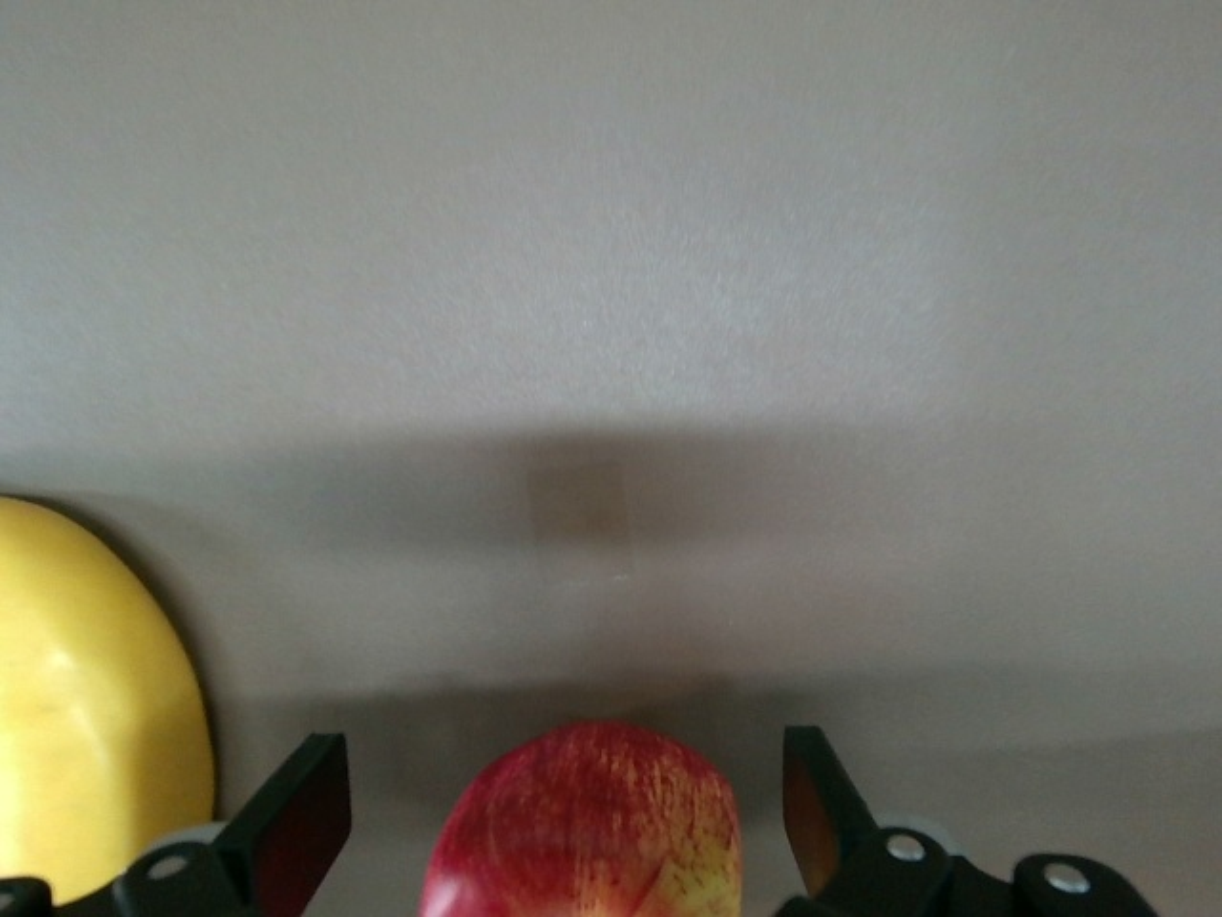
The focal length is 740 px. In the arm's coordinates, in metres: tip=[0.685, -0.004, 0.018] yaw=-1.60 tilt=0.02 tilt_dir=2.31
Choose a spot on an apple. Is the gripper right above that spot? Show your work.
Apple: at (583, 828)
Spot straight below the gripper: (571, 739)
Offset right in the image: about 0.004 m
Offset up in the image: about -0.009 m
Image right, in the arm's axes = (cos(yaw), sin(yaw)) = (cos(-1.60), sin(-1.60)) = (-0.029, -1.000)
Image up, in the arm's axes = (-sin(yaw), cos(yaw)) = (1.000, -0.029)
Move = offset right * image right + offset up * image up = 0.004 * (-0.029, -1.000) + (-0.009) * (1.000, -0.029) = (-0.009, -0.004) m
Goal = tip + move = (0.685, -0.004) + (-0.009, -0.004) = (0.676, -0.008) m
Length of the move = sqrt((-0.009)^2 + (-0.004)^2) = 0.010 m
Lined up (within 0.02 m)? 0.010 < 0.02, so yes
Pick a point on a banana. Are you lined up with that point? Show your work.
Banana: at (86, 734)
Spot straight below the gripper: (571, 739)
Offset right in the image: about -0.107 m
Offset up in the image: about 0.004 m
Image right, in the arm's axes = (cos(yaw), sin(yaw)) = (cos(-1.60), sin(-1.60)) = (-0.029, -1.000)
Image up, in the arm's axes = (-sin(yaw), cos(yaw)) = (1.000, -0.029)
Move = offset right * image right + offset up * image up = -0.107 * (-0.029, -1.000) + 0.004 * (1.000, -0.029) = (0.007, 0.107) m
Goal = tip + move = (0.685, -0.004) + (0.007, 0.107) = (0.692, 0.103) m
Length of the move = sqrt(0.007^2 + 0.107^2) = 0.107 m
Lined up (within 0.02 m)? 0.107 >= 0.02, so no
